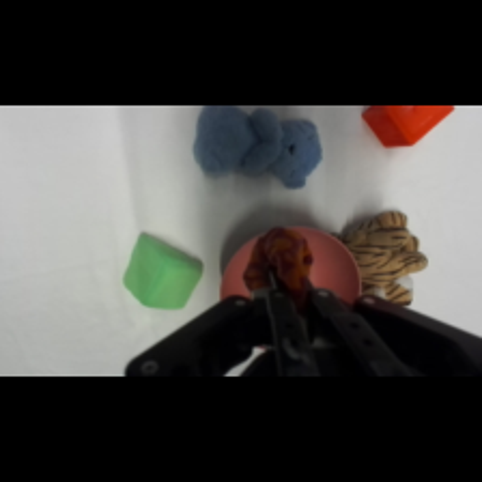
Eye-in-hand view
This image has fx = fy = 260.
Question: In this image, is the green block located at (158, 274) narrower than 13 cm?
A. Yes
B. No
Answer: A.

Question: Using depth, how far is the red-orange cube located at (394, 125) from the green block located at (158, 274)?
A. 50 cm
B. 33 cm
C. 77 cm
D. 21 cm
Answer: B.

